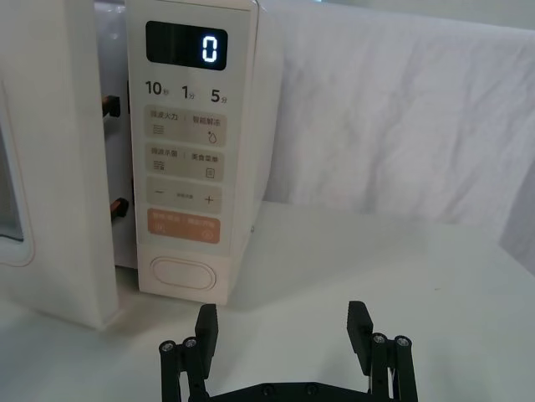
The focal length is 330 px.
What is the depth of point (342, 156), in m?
0.577
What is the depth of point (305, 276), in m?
0.365
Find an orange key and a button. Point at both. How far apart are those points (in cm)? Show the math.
Orange key: pixel (185, 227), depth ≈ 25.8 cm
Button: pixel (182, 273), depth ≈ 27.8 cm
Offset across the image ≈ 4.1 cm
Depth offset = 27.8 − 25.8 = 2.0 cm
Distance = √(offset across the image² + depth offset²) = √(4.1² + 2.0²) = 4.6 cm
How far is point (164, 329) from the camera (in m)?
0.271
